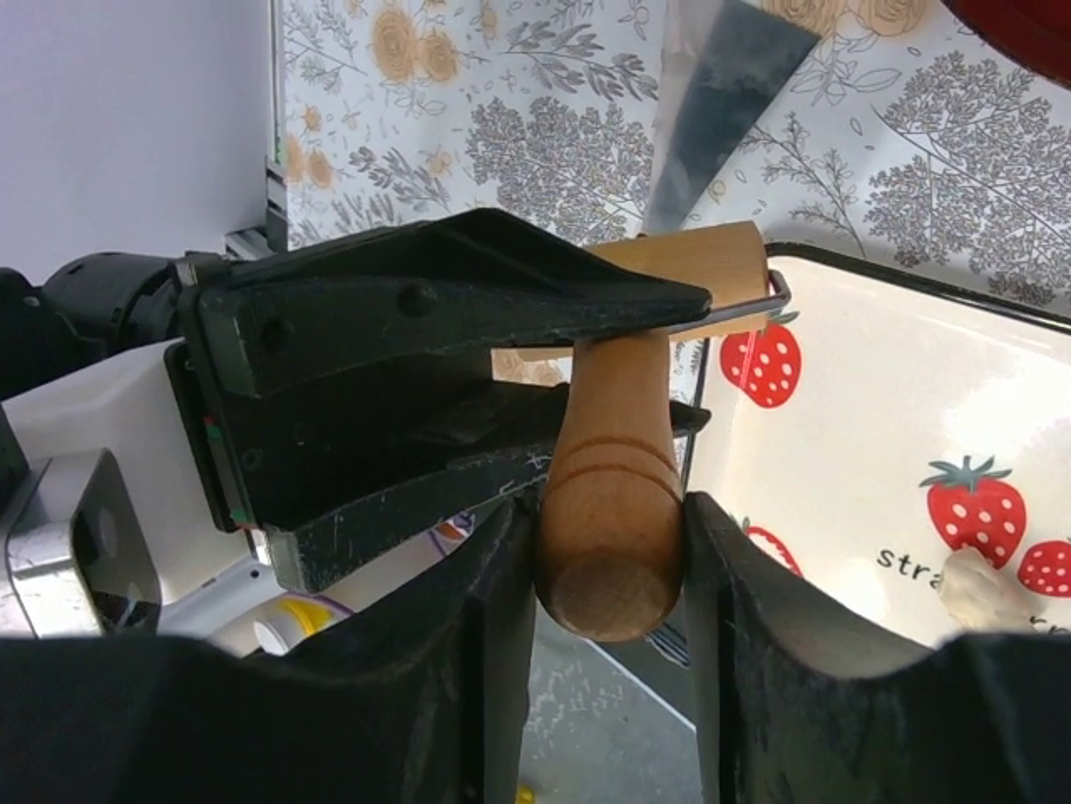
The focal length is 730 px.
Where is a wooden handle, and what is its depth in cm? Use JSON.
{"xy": [609, 523], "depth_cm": 13.0}
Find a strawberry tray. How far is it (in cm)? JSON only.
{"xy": [939, 422], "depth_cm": 35.7}
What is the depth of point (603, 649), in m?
0.599
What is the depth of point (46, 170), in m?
0.527
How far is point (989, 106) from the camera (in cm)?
29.5
